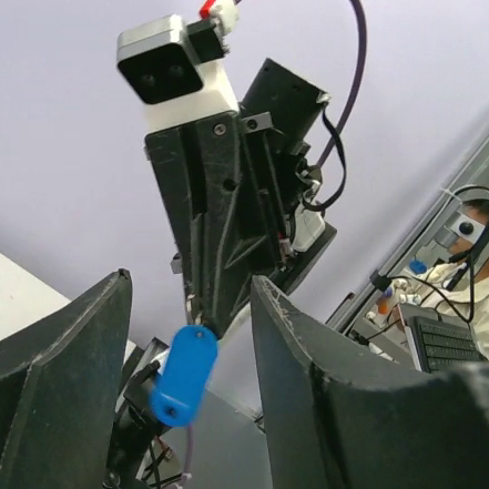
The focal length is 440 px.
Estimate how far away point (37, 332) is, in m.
0.09
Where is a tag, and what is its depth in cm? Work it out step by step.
Location: (176, 396)
Edges: (166, 423), (203, 326)
Size in the image = sqrt((203 - 166)**2 + (423 - 326)**2) = 104 px
Actual size ~ 4.7 cm
Depth = focal length * actual size / size in the image = 440 * 4.7 / 104 = 19.9 cm
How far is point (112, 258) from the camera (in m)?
0.94
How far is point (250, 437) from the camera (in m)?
0.88
